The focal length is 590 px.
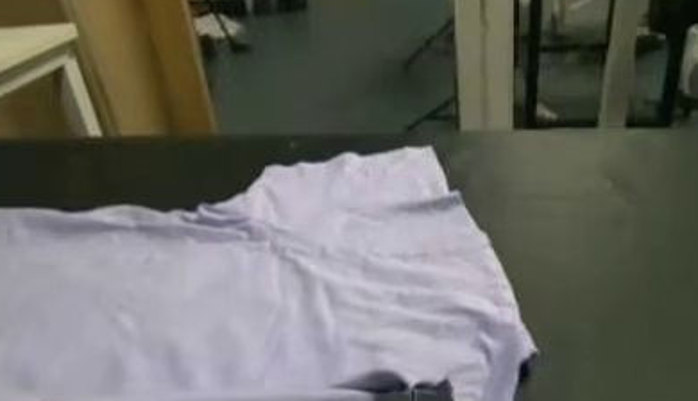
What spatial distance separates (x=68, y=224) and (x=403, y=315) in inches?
11.94

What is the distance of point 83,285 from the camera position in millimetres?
414

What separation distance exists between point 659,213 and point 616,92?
3.591 ft

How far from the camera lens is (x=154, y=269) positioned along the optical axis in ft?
1.379

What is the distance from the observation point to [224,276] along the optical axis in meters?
0.402

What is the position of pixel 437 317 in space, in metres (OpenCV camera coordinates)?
(0.051, 0.068, 0.334)

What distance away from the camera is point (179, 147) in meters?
0.606

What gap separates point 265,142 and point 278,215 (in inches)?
5.72

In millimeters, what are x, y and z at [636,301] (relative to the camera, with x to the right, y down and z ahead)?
(168, 59, 329)

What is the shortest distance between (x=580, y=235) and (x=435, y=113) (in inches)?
84.45

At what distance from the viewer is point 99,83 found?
2121 mm

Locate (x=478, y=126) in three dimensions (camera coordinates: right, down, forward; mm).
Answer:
(283, -159, 1286)

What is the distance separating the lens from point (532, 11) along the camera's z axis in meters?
2.149

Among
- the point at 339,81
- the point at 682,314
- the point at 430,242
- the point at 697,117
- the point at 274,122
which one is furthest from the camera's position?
the point at 339,81

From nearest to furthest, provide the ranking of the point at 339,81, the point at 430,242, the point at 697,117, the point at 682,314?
1. the point at 682,314
2. the point at 430,242
3. the point at 697,117
4. the point at 339,81

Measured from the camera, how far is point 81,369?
13.32 inches

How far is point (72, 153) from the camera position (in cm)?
62.8

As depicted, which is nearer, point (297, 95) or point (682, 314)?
point (682, 314)

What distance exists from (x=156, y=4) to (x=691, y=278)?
2.315 m

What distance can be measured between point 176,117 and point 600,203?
2350mm

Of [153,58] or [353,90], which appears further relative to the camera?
[353,90]

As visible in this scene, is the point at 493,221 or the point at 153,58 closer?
the point at 493,221

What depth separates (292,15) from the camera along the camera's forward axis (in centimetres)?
499.9
